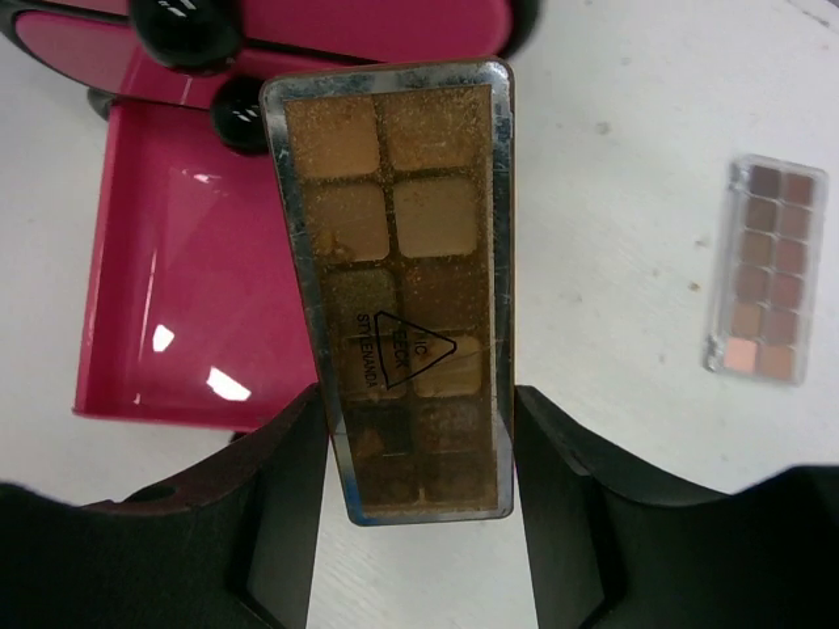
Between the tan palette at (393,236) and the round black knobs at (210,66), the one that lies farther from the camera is the round black knobs.
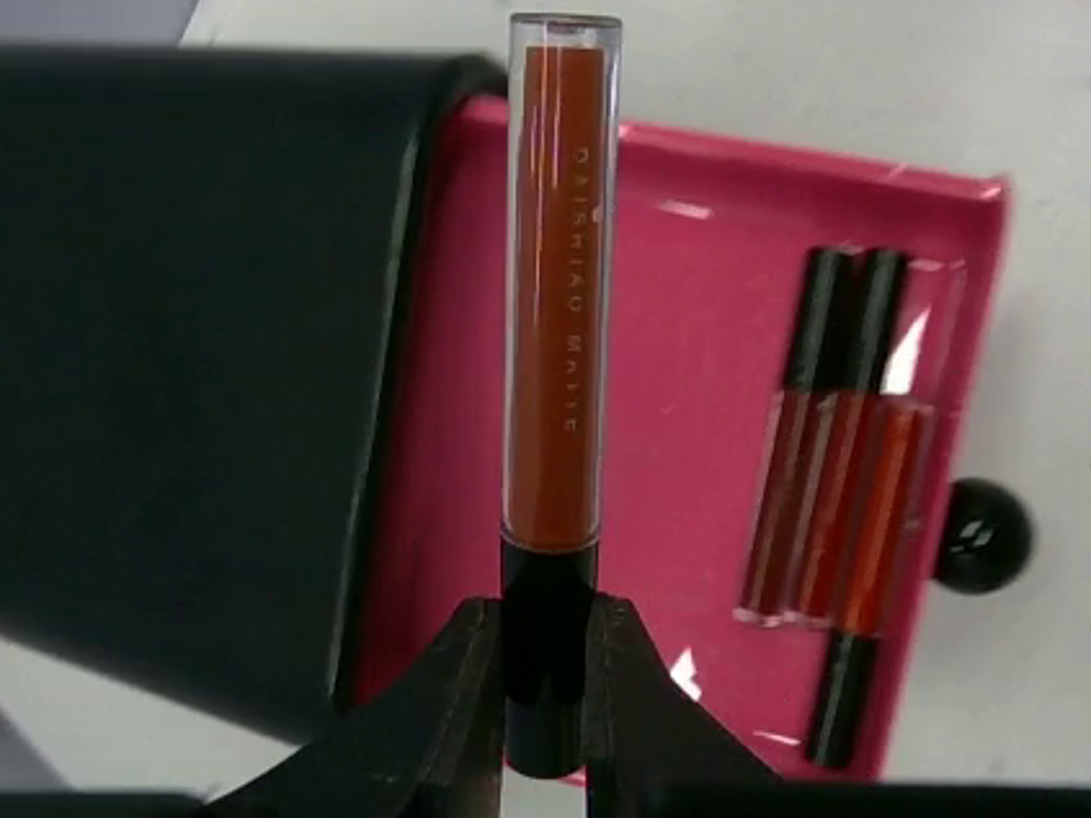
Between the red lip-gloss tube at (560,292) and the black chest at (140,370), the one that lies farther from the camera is the black chest.
